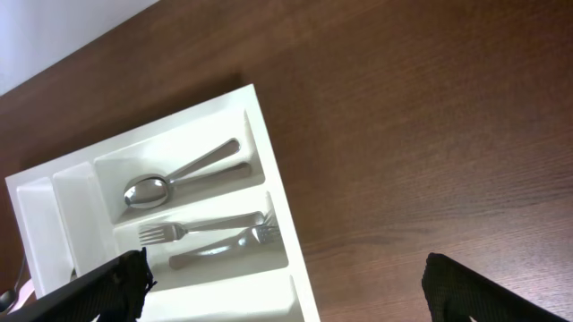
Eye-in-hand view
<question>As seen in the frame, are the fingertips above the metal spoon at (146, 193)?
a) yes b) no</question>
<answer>b) no</answer>
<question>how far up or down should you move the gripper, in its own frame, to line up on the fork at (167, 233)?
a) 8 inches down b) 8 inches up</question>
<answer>a) 8 inches down</answer>
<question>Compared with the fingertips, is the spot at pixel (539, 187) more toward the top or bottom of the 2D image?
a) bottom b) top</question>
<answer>b) top</answer>
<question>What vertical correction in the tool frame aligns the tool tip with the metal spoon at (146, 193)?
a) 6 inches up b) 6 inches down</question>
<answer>b) 6 inches down</answer>
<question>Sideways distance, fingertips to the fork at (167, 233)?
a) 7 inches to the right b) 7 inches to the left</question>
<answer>b) 7 inches to the left</answer>
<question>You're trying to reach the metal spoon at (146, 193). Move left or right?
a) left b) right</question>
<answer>a) left</answer>
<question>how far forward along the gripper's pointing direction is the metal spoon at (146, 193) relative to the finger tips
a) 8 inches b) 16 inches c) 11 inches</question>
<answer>c) 11 inches</answer>
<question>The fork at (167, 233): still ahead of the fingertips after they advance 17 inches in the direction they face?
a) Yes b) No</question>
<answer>b) No</answer>
